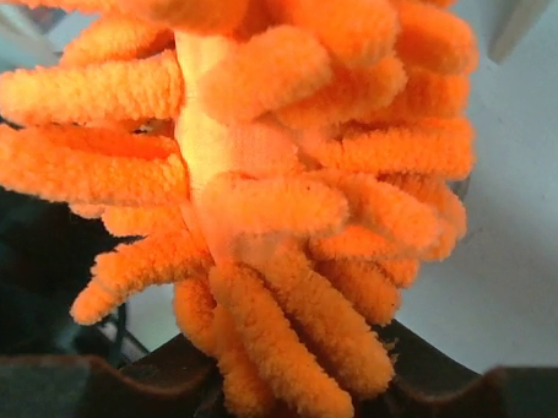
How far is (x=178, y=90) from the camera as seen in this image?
7.3 centimetres

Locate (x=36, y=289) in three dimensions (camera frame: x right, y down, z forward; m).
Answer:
(-0.072, 0.024, 0.147)

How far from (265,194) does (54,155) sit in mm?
29

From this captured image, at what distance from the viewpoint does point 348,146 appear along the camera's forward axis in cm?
7.4

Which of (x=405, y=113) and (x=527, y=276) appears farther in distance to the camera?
(x=527, y=276)

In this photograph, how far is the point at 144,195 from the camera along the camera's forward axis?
0.241ft

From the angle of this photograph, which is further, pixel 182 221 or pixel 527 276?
pixel 527 276

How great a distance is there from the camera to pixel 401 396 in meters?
0.063

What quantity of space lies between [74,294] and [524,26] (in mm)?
341

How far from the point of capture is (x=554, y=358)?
0.319 metres

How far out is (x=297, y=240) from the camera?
7.4cm

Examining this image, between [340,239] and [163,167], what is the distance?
2.9cm

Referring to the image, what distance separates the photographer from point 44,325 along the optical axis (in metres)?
0.151

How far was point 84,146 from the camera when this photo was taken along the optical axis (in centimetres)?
7.2

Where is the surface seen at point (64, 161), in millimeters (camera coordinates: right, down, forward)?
(-29, -6, 68)

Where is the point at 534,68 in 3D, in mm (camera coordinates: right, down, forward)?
(203, -112, 376)

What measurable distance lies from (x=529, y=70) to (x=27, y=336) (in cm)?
38.6

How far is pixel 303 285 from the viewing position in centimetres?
7.4
